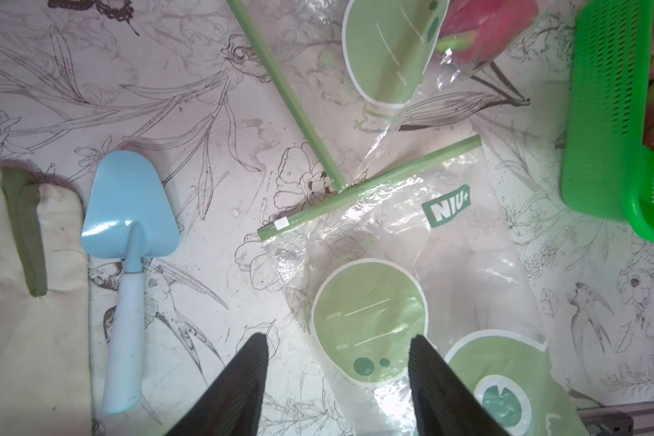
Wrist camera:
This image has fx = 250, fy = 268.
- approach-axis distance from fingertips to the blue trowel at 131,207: 13.0 centimeters
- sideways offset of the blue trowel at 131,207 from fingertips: Left 17.9 centimeters
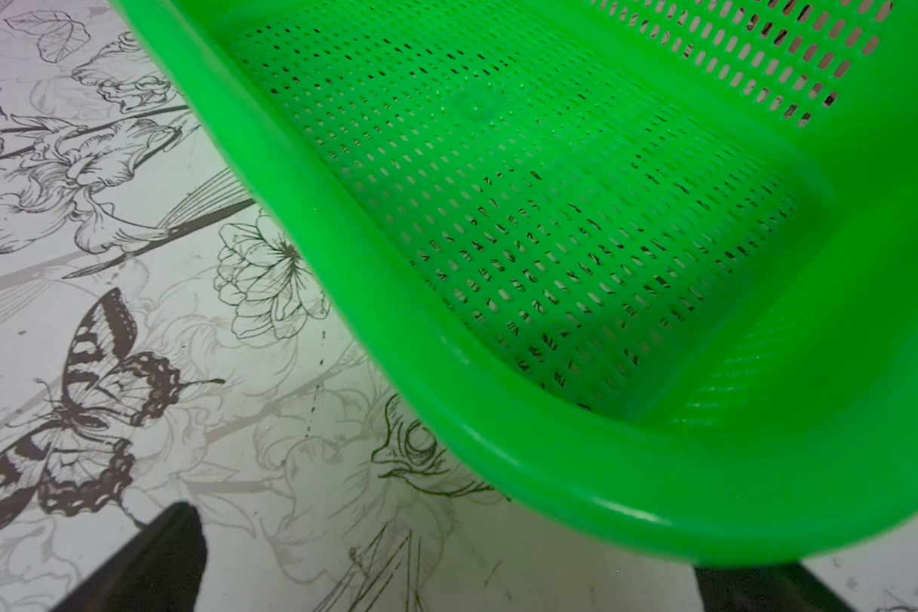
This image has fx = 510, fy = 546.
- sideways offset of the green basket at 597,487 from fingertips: Right 2.0 centimeters
